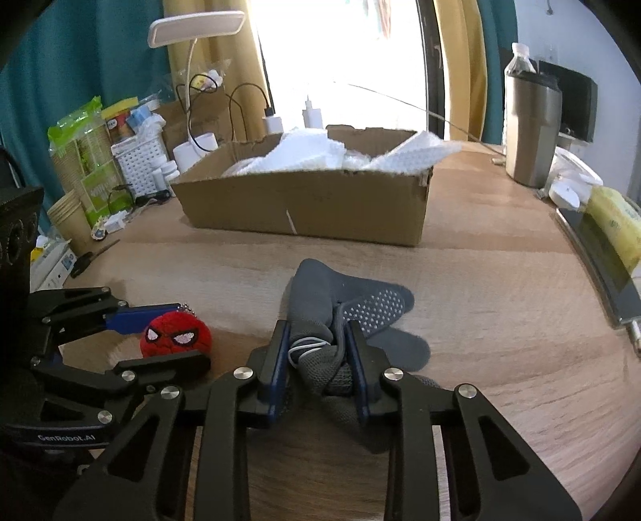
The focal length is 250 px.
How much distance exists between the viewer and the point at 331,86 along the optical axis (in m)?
1.412

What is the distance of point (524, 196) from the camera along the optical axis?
0.227m

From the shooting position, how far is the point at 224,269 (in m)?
0.213

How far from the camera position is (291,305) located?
0.130 meters

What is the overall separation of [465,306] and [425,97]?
1277 millimetres

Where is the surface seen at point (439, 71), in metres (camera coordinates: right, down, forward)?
(0.577, -0.895, 0.795)

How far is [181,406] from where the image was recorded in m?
0.060

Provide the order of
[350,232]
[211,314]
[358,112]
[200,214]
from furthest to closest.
1. [358,112]
2. [200,214]
3. [350,232]
4. [211,314]

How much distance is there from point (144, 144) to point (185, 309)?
39.5cm

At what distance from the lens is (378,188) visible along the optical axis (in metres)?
0.162

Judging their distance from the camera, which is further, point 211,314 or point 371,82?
point 371,82

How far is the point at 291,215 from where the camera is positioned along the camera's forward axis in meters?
0.210

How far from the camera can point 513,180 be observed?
0.259m

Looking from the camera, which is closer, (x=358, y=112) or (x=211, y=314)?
(x=211, y=314)

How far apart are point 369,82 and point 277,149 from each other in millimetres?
1415

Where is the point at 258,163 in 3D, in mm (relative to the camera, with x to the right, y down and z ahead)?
(-58, -98, 227)

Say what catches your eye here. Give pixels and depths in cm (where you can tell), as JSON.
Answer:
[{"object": "steel tumbler", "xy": [529, 128]}, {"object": "open cardboard box", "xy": [305, 200], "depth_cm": 19.2}, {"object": "table", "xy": [501, 321], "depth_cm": 12.7}, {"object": "dotted sole", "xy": [381, 307], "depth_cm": 14.4}]

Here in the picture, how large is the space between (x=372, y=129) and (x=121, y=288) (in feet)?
1.105
